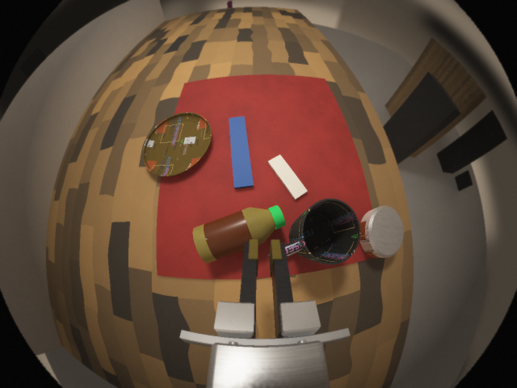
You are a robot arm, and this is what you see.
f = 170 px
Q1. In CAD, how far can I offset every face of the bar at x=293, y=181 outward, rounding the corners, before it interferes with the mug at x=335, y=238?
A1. 27 mm.

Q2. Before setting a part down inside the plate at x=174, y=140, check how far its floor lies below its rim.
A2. 10 mm.

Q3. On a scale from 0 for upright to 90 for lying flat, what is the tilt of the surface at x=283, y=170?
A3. 90°.

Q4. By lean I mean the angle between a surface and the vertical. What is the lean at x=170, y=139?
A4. 90°.

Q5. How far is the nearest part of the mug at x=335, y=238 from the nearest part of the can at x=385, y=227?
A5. 50 mm.

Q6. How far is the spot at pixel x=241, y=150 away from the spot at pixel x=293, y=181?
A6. 99 mm.

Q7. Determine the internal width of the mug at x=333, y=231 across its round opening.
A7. 68 mm.

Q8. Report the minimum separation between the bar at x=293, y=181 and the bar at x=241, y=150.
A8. 28 mm.

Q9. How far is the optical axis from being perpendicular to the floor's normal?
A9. 73°.

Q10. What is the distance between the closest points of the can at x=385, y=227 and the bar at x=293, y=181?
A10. 107 mm.

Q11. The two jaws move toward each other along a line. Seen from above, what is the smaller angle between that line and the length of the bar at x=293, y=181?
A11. 57°.

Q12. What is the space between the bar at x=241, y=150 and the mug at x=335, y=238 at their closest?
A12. 82 mm.

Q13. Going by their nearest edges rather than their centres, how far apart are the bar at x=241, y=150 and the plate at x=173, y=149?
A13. 32 mm.

